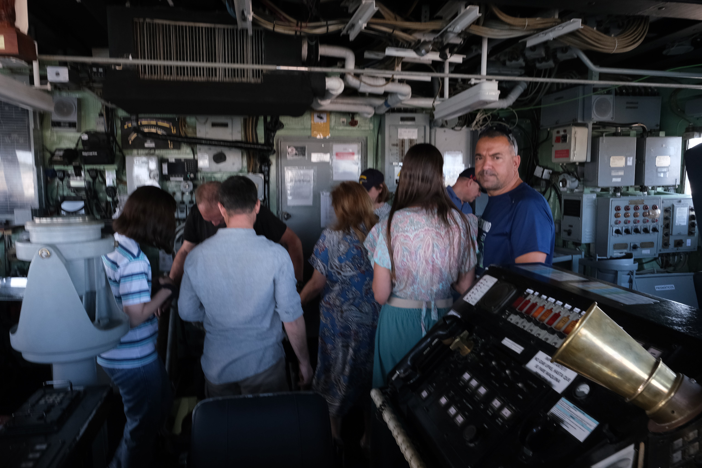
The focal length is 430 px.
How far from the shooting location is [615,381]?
1.98 ft

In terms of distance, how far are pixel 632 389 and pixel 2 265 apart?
4.78m

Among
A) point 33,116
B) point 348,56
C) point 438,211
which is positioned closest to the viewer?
point 438,211

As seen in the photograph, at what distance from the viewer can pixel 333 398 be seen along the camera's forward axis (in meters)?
2.45

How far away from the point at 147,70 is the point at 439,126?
8.96 ft

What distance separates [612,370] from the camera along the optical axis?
60 cm

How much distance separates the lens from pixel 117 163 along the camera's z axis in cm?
398

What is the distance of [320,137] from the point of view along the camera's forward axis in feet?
13.9

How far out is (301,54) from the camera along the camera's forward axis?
265cm

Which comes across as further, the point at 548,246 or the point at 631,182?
the point at 631,182

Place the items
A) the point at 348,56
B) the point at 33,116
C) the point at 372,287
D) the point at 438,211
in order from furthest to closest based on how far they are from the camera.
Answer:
1. the point at 33,116
2. the point at 348,56
3. the point at 372,287
4. the point at 438,211

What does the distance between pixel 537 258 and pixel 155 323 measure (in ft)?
5.66

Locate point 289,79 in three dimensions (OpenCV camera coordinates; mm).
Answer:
(-396, -999, 2751)

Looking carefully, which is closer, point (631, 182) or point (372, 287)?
point (372, 287)

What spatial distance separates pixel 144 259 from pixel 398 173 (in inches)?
109

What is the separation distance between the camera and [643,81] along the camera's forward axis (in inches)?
169

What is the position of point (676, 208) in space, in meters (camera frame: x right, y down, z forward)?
(3.09, -0.25, 4.06)

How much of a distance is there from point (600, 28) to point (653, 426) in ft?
9.71

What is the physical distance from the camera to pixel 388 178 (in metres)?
4.26

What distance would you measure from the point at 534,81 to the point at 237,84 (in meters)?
2.77

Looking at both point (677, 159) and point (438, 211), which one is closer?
point (438, 211)

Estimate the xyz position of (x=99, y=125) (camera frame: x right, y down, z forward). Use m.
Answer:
(-2.32, -1.00, 3.92)

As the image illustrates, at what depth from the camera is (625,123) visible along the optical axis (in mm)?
4138
